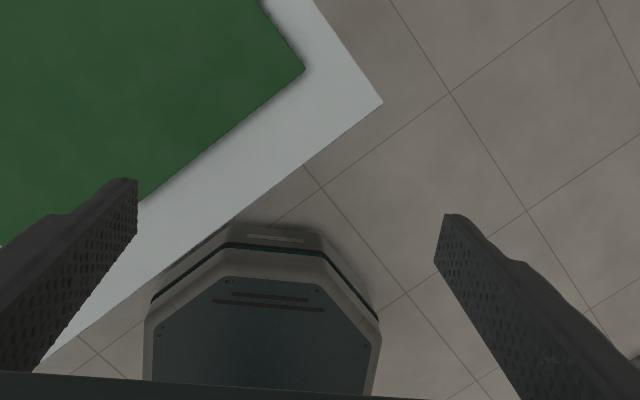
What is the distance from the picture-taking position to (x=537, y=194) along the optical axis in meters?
1.309

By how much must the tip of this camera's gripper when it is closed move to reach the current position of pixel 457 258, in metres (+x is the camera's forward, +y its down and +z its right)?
(-0.017, 0.013, 0.066)

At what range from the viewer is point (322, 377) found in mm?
1141

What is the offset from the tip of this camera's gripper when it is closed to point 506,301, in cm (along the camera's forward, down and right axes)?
(-6.0, 2.1, 6.9)

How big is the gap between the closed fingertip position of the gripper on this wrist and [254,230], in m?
1.028

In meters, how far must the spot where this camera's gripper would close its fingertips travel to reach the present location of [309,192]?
1.057

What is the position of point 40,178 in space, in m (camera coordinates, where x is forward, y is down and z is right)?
(0.454, -0.020, -0.262)

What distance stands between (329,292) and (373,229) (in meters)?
0.298

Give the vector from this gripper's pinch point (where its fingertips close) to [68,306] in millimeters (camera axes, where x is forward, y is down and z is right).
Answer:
(-71, 20, -60)

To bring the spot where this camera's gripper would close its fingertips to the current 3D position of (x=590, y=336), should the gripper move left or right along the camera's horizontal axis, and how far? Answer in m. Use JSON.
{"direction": "right", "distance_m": 0.082}

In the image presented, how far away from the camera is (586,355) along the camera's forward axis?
11.7 centimetres

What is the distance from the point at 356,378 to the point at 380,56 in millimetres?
771

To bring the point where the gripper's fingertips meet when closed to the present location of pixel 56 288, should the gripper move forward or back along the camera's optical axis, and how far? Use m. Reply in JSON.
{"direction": "back", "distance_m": 0.080}

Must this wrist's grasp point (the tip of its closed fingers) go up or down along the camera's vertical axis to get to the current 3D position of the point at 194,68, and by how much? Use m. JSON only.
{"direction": "up", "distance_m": 0.127}

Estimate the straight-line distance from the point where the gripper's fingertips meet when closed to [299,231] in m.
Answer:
1.052

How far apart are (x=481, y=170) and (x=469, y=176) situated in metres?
0.035

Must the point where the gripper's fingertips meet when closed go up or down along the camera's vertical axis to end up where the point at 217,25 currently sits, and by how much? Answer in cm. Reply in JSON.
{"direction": "up", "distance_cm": 16.1}

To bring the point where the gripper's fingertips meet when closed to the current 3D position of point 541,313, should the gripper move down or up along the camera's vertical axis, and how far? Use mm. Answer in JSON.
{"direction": "down", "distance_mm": 22}

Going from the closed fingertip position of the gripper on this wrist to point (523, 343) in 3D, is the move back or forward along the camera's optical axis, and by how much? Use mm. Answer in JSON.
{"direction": "back", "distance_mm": 70}

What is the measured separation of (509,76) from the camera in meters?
1.200
